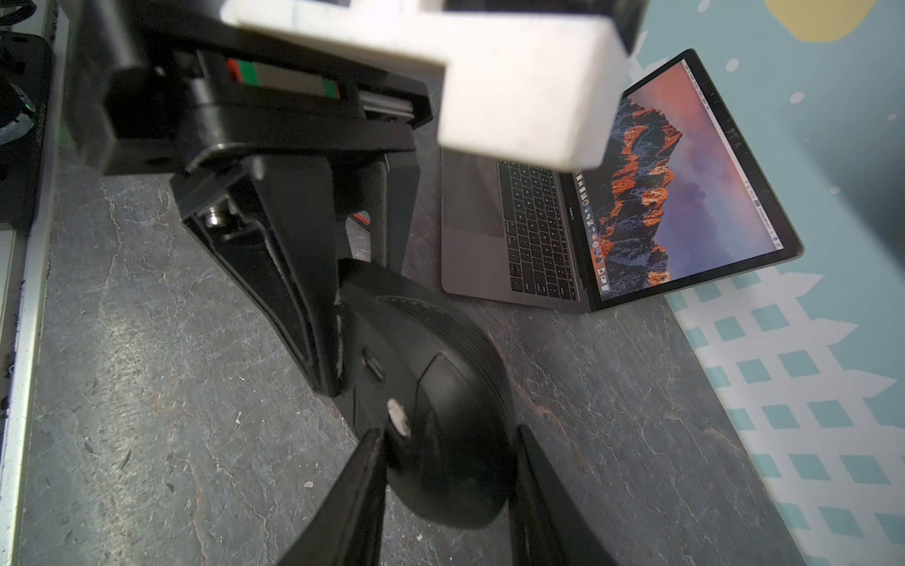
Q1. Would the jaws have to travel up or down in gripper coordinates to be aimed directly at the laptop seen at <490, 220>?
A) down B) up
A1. A

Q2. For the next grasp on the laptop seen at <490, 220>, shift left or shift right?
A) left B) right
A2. B

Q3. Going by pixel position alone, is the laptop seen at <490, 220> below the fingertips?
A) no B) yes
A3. A

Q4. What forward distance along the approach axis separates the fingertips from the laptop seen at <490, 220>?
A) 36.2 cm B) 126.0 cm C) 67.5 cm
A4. A

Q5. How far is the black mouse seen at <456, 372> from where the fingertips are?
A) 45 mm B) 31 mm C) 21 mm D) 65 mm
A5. B

